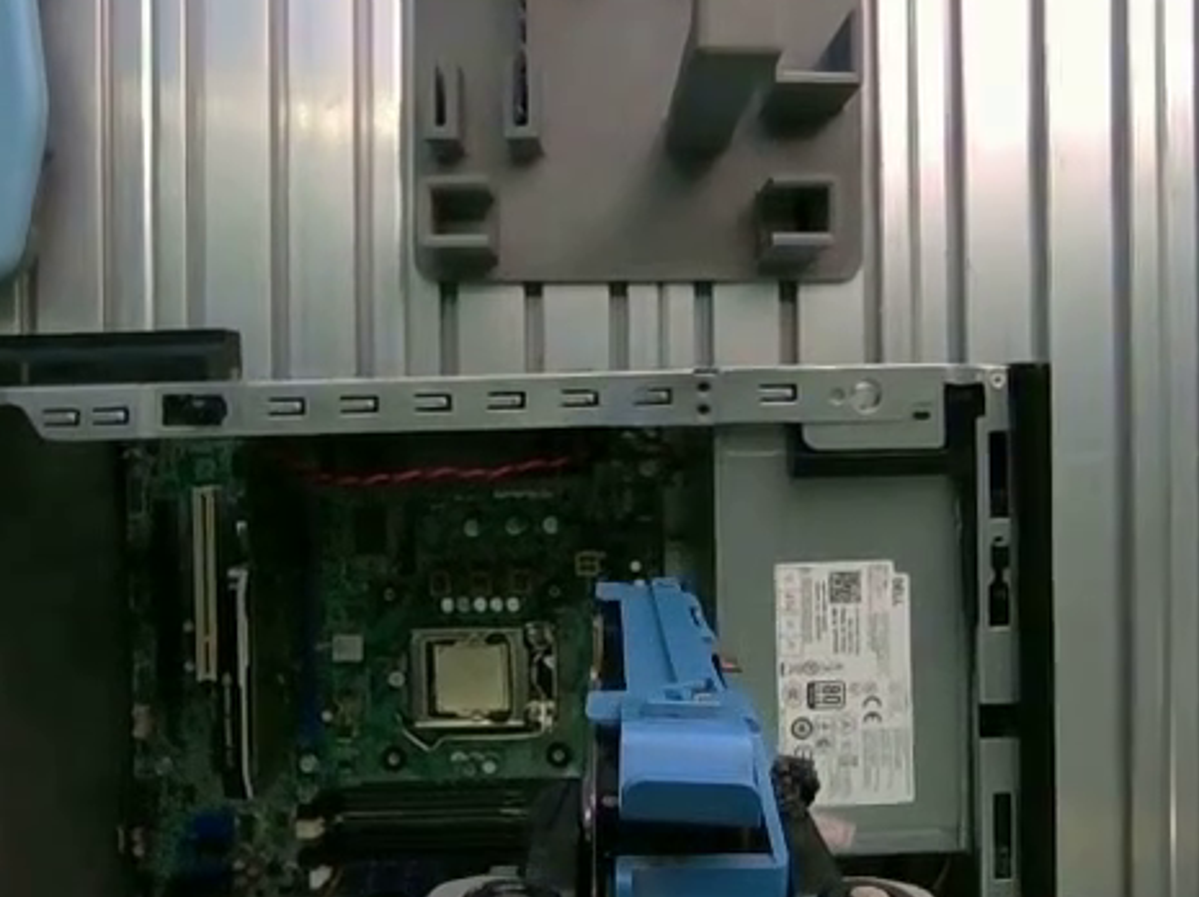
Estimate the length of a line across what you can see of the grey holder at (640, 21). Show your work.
Physical span ≈ 20.3 cm
Edge pixels: (411, 45), (865, 37)
Apparent span = √((865 − 411)² + (45 − 37)²) = 454 px
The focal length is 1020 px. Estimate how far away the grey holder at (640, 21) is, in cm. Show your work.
Distance = focal length × physical span ÷ apparent span = 1020 × 20.3 ÷ 454 = 45.6 cm
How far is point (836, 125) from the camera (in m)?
0.471
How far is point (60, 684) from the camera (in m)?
0.383
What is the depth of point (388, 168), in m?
0.474
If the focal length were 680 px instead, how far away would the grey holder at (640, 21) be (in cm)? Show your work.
Distance = focal length × physical span ÷ apparent span = 680 × 20.3 ÷ 454 = 30.4 cm
